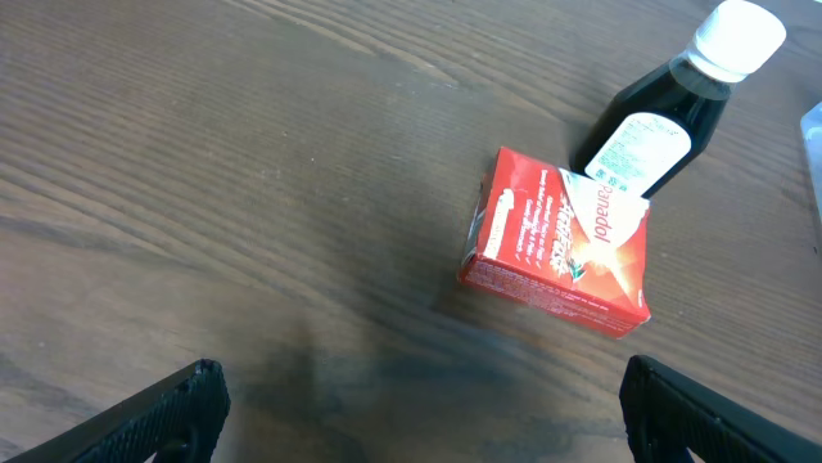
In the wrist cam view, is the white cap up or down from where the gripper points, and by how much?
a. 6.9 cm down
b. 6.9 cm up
b.
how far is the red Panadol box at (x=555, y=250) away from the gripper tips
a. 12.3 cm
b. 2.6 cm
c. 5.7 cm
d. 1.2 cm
a.
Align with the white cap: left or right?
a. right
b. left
a.
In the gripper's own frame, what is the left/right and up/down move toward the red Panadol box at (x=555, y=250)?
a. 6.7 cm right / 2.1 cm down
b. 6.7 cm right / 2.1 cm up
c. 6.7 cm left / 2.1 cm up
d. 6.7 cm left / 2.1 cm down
a.
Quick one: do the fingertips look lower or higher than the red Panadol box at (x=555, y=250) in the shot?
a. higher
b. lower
b.
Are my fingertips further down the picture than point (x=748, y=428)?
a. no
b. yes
a.
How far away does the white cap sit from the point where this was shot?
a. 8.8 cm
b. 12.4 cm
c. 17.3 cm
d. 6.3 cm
c.
